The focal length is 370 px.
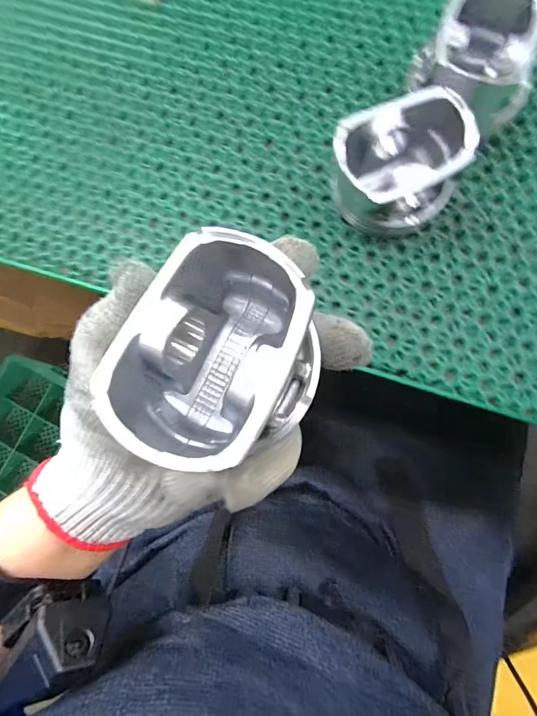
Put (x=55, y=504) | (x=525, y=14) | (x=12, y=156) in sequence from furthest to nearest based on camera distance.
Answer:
(x=12, y=156), (x=525, y=14), (x=55, y=504)

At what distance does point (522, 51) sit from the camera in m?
0.219

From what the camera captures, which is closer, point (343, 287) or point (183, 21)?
point (343, 287)

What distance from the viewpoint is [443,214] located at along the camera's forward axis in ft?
0.832

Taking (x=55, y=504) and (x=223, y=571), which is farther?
(x=223, y=571)

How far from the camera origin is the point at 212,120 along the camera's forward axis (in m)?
0.275

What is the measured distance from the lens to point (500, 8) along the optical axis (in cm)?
22.2

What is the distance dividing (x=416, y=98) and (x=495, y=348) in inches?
6.30

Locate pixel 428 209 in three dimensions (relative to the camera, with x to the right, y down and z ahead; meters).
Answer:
(0.102, -0.094, 0.235)

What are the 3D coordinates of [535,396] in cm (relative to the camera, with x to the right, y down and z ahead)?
(16.9, 2.4, 23.4)

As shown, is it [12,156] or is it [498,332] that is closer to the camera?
[498,332]

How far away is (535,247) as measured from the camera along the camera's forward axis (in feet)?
0.809

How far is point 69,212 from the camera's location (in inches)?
10.83

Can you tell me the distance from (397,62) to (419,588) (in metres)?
0.405

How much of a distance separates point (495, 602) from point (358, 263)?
35.3 cm

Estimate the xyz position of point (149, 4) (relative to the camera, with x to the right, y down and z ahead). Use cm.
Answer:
(-9.3, -27.6, 28.9)

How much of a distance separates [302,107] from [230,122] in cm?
5.4

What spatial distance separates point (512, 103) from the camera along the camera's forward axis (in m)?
0.242

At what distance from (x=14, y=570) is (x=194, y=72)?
34.3 centimetres

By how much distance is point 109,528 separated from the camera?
17.4 cm

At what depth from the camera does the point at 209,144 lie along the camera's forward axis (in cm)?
27.3

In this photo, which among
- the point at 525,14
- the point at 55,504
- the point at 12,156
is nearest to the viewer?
the point at 55,504

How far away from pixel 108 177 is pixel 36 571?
0.846 ft
